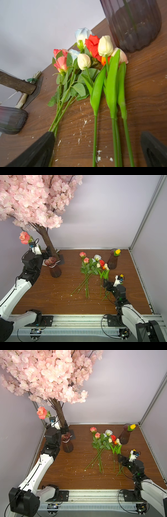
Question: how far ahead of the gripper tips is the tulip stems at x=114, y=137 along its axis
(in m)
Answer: Around 0.04 metres

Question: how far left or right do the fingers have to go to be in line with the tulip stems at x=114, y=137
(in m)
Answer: 0.03 metres to the right

